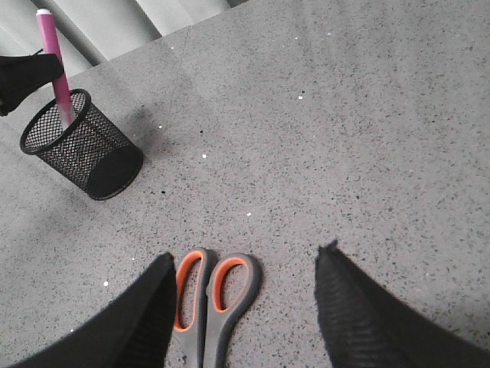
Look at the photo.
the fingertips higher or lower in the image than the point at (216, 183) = lower
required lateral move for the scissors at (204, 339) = left
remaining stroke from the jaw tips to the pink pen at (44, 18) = 284mm
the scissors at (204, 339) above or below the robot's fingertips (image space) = below
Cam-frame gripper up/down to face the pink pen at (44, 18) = up
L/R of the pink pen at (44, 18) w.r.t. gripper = left
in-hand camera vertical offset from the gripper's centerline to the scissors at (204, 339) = down: 138mm
